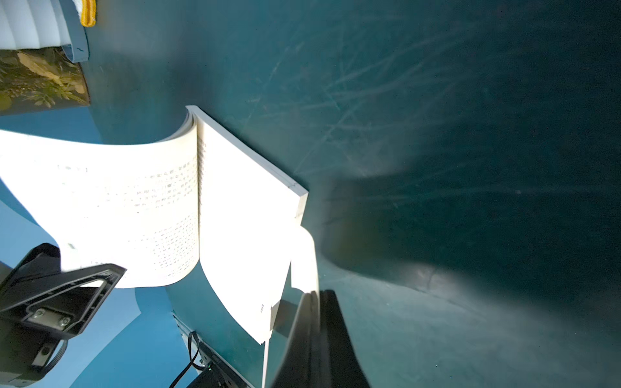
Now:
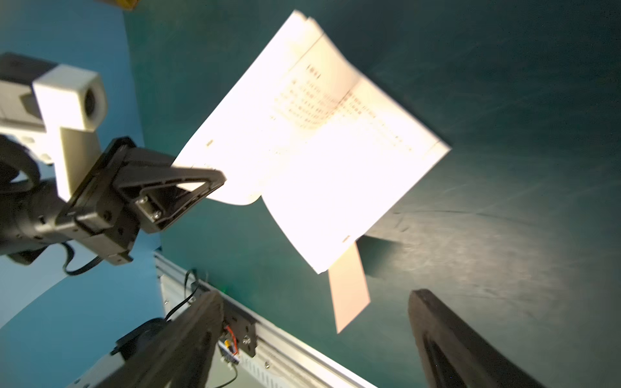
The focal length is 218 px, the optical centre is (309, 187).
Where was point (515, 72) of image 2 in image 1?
[326, 81]
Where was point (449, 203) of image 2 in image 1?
[331, 260]
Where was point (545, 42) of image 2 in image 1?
[340, 29]
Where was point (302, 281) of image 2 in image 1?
[258, 347]
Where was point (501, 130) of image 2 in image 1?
[342, 161]
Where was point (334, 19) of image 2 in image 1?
[179, 72]
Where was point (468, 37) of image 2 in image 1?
[271, 52]
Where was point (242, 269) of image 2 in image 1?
[219, 331]
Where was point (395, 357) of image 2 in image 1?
out of view
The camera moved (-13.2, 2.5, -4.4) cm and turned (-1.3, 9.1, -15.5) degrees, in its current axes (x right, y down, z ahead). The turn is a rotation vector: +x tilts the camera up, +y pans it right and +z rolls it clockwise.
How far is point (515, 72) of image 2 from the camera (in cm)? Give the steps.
In image 1: (326, 81)
Lens distortion: small, but non-square pixels can throw off triangulation
Depth by eye ≈ 14.3 cm
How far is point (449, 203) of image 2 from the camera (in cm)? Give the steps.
In image 1: (331, 260)
Lens distortion: small
Corrected for the turn = (331, 260) rotated by (1.3, -9.1, 15.5) degrees = (277, 253)
Disparity in x = 277 - 449 = -172 px
Pixels from centre = 277 - 309 = -32 px
Depth = (focal length · move right - pixels from centre · move ahead) / disparity = (218 · (-13.2) - (-32) · (-4.4)) / (-172) = (-2877.6 - 140.8) / (-172) = -3018.4 / (-172) = 17.5 cm
